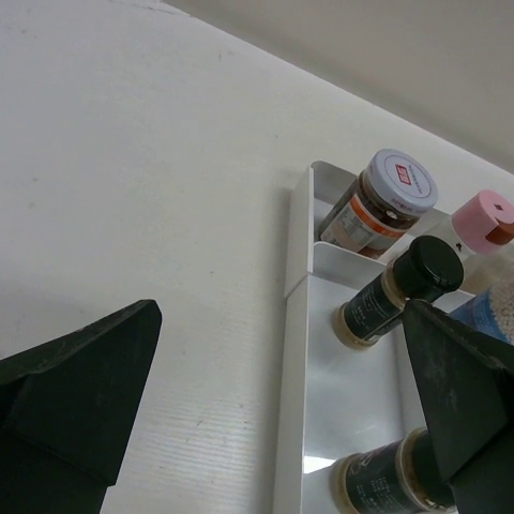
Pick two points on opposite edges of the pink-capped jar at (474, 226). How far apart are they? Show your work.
True size ≈ 4.6 cm
Edges: (460, 207), (494, 252)
Size in the image = √((494 − 460)² + (252 − 207)²) = 56 px
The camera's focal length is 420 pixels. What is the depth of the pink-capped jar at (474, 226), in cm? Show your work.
Depth = focal length × true size ÷ size in the image = 420 × 4.6 ÷ 56 = 34.5 cm
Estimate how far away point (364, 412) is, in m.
0.303
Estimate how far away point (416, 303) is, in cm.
14.0
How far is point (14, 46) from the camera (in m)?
0.358
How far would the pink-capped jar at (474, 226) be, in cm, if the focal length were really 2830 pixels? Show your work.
Depth = focal length × true size ÷ size in the image = 2830 × 4.6 ÷ 56 = 232.5 cm
